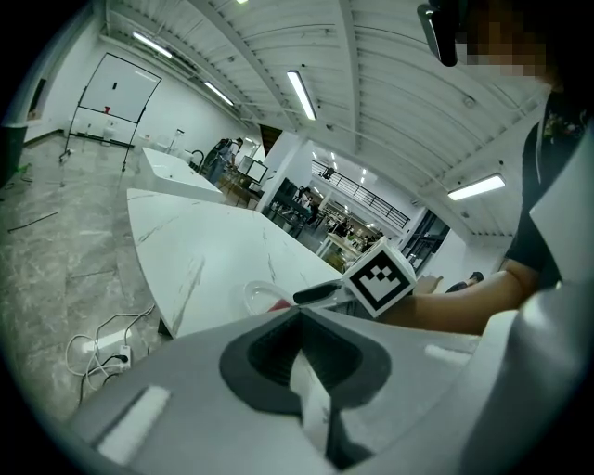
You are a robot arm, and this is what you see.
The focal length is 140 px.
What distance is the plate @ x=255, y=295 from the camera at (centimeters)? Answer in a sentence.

The camera is separated from the plate @ x=255, y=295 by 25.9 centimeters.

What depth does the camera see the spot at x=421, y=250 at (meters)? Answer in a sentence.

The spot at x=421, y=250 appears at a camera distance of 4.707 meters.

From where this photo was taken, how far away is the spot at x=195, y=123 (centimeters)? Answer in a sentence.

The spot at x=195, y=123 is at a depth of 332.8 centimeters.

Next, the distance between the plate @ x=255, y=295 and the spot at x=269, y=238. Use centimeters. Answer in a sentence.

The distance of the plate @ x=255, y=295 from the spot at x=269, y=238 is about 36.7 centimeters.

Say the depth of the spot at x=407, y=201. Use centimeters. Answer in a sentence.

Relative to the camera, the spot at x=407, y=201 sits at a depth of 536.3 centimeters.

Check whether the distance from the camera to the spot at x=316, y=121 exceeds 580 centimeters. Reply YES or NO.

NO

